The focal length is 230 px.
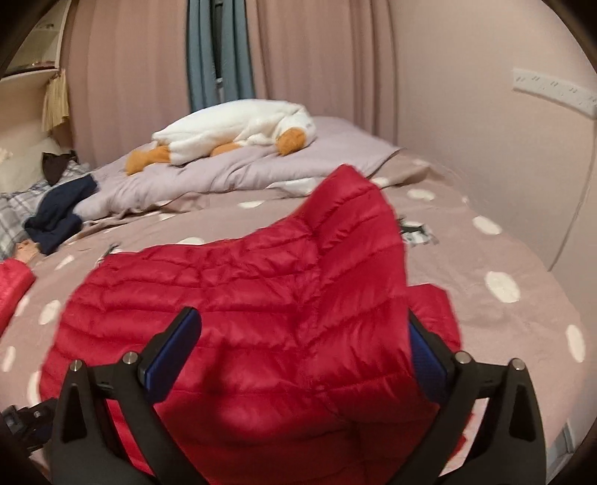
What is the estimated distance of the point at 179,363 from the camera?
8.0 cm

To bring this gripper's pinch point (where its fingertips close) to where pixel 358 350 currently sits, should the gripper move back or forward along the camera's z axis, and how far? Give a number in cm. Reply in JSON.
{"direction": "back", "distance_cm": 3.0}

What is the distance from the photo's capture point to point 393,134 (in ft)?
3.919

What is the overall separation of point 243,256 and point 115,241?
0.384 metres

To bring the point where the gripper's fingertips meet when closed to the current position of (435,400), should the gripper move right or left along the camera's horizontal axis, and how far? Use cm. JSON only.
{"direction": "right", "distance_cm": 5.0}

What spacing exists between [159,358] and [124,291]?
0.159 metres

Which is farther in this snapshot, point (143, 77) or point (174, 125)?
point (143, 77)

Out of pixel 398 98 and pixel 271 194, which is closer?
pixel 271 194

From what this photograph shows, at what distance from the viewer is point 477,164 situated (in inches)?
26.50

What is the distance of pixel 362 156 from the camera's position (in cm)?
54.8

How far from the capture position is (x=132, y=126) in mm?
964

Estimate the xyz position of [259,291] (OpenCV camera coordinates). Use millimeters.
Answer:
(-31, 38, 177)

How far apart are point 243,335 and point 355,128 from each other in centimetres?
104.1

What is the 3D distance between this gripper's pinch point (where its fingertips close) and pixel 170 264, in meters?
0.157

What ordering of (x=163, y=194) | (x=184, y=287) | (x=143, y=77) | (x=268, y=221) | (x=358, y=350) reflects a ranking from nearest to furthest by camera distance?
(x=358, y=350)
(x=184, y=287)
(x=268, y=221)
(x=163, y=194)
(x=143, y=77)

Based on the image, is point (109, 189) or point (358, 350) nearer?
point (358, 350)

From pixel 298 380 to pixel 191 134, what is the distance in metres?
0.701

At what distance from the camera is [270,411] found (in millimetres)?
105

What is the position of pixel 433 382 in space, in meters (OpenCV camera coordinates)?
(0.051, 0.053, 0.064)

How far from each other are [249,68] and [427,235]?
1151 millimetres

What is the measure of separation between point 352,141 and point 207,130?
465mm

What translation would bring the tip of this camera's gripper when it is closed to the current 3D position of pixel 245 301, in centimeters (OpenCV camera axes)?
(-4.3, 0.8, 4.2)

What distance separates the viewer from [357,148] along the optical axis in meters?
0.623

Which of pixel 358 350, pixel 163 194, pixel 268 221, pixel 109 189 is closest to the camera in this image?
pixel 358 350

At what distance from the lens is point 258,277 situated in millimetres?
194

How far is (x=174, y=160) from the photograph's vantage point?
59.2cm

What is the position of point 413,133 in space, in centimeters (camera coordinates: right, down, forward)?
(63.1, -60.7, 104.4)
